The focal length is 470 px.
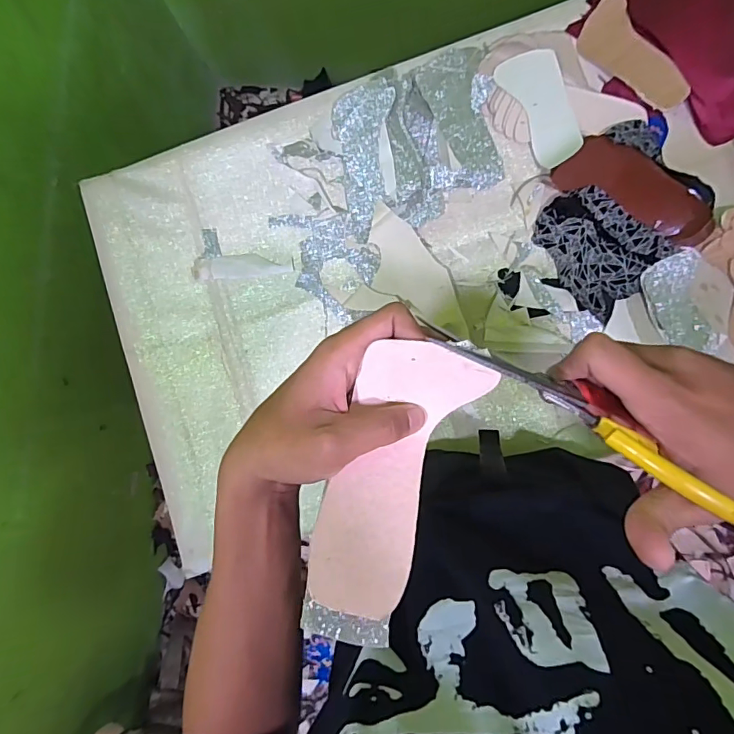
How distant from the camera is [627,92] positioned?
636 millimetres

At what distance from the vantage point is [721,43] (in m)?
0.616

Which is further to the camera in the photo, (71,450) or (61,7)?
(71,450)

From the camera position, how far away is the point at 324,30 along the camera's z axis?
1.227 metres

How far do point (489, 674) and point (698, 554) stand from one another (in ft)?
4.630

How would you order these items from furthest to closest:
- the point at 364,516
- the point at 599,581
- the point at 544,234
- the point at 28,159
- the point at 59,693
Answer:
the point at 59,693
the point at 28,159
the point at 544,234
the point at 599,581
the point at 364,516

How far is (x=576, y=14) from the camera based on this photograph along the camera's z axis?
65.3cm

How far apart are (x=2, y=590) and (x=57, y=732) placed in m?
0.382

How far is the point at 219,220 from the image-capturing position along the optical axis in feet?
2.299

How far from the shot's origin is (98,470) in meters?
1.072

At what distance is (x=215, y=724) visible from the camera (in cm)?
30.6

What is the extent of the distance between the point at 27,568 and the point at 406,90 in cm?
107.8

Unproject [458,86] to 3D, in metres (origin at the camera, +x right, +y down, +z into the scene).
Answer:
(0.123, -0.382, 0.656)

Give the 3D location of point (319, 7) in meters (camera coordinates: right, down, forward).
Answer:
(-0.117, -0.867, 1.148)

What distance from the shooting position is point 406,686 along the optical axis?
10.72 inches

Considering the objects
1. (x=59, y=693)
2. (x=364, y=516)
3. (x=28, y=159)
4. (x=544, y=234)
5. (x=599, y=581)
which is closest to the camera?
(x=364, y=516)

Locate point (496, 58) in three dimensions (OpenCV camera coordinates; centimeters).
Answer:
(17.4, -41.7, 65.1)

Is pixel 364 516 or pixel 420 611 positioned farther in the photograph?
pixel 420 611

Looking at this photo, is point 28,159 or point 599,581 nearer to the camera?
point 599,581

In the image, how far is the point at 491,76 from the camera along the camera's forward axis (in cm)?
65.0

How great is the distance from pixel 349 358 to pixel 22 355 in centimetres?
83.9

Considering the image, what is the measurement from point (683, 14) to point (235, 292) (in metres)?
0.689

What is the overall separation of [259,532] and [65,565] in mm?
967
